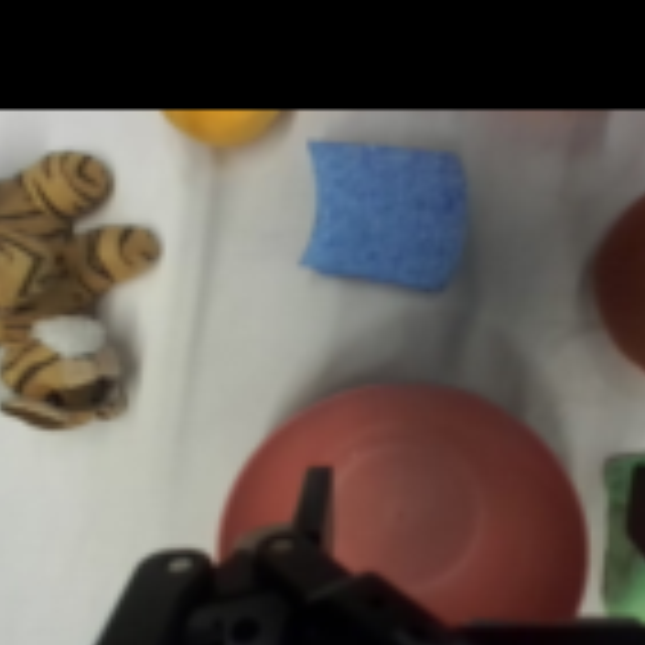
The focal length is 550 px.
Which is further off, pixel column 290, row 596 or pixel column 267, row 413? Pixel column 267, row 413
Which is further off, pixel column 523, row 359 or pixel column 628, row 304? Pixel column 523, row 359
Report the point-to-point distance between pixel column 628, row 304 and pixel column 253, row 505. Around 20.3 centimetres
Along the viewing direction, how far away is pixel column 253, row 505? Around 27.4 centimetres
